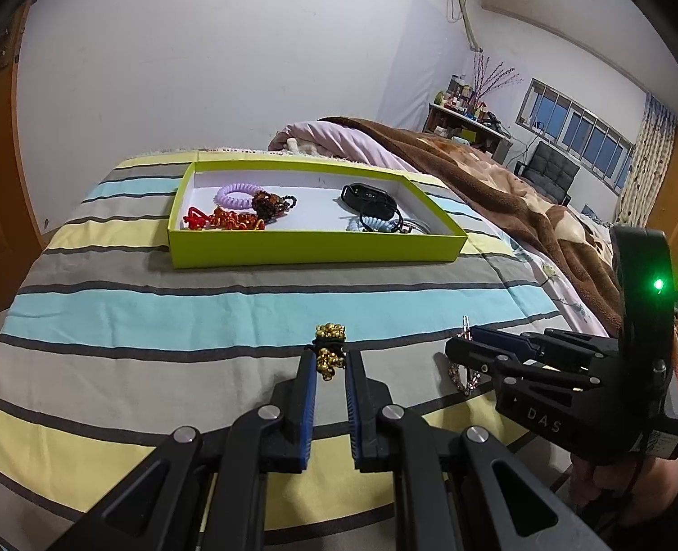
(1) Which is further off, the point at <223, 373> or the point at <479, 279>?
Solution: the point at <479, 279>
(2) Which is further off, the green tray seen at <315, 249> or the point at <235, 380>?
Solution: the green tray seen at <315, 249>
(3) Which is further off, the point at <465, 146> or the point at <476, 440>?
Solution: the point at <465, 146>
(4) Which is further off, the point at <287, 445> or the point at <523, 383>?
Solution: the point at <523, 383>
